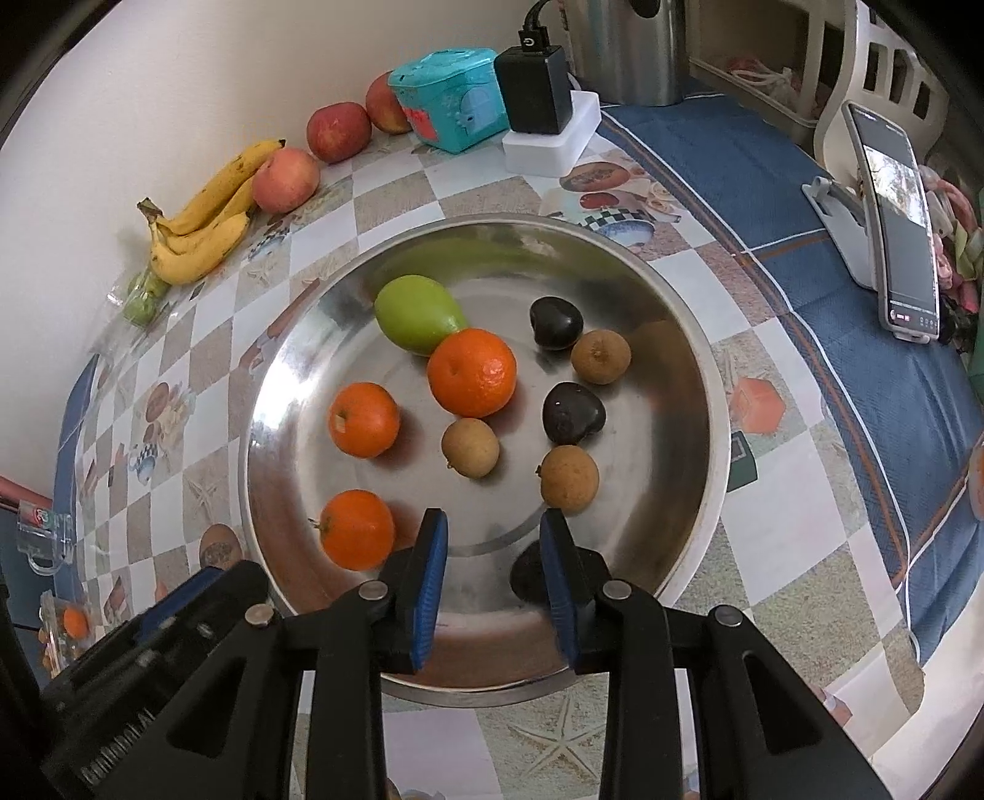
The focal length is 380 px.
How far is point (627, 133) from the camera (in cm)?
23.7
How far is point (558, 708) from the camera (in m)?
0.129
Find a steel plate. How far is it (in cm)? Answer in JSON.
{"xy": [258, 394], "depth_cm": 18.4}
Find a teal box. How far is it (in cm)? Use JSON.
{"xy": [448, 99], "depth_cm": 21.4}
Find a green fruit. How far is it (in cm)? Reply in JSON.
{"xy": [418, 314], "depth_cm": 17.5}
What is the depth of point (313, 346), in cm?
20.2
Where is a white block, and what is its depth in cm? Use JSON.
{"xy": [547, 150], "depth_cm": 21.2}
